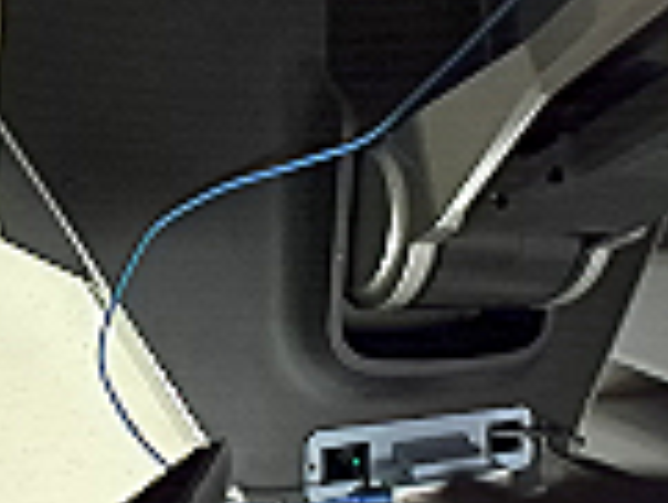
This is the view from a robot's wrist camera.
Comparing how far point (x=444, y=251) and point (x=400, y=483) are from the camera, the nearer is point (x=444, y=251).
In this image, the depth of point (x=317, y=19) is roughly 0.370 m.
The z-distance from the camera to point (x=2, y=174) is 0.316 m.
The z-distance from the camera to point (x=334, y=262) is 0.341 m.
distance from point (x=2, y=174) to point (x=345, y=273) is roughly 0.238 m
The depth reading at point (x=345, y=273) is 0.344 m.
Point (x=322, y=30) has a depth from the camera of 0.373 m.
